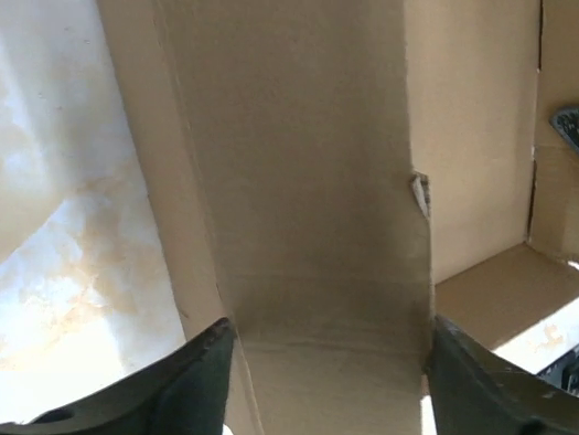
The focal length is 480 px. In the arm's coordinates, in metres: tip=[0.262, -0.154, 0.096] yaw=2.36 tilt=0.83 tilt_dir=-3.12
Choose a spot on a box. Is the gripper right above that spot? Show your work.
Box: pixel (299, 96)
Where the gripper would land: (332, 326)
Error right in the picture ≈ -0.020 m
Error up in the picture ≈ 0.068 m
Picture right, in the arm's axes = (cos(yaw), sin(yaw)) = (cos(2.36), sin(2.36)) = (-0.710, 0.704)
Picture up, in the arm's axes = (-sin(yaw), cos(yaw)) = (-0.704, -0.710)
Move = error right × picture right + error up × picture up = -0.020 × (-0.710, 0.704) + 0.068 × (-0.704, -0.710) = (-0.034, -0.062) m
Goal = tip + move = (0.262, -0.154) + (-0.034, -0.062) = (0.228, -0.216) m
Length of the move = √((-0.034)² + (-0.062)²) = 0.071 m
Lined up (within 0.02 m)? 0.071 ≥ 0.02, so no
